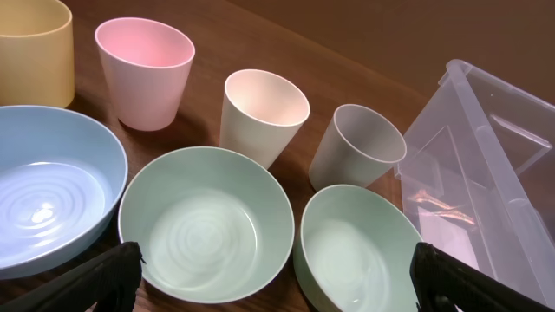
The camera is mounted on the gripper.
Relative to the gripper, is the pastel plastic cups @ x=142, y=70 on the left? Yes
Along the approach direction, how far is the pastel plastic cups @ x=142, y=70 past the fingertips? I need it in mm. Around 151 mm
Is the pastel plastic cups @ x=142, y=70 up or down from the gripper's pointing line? Up
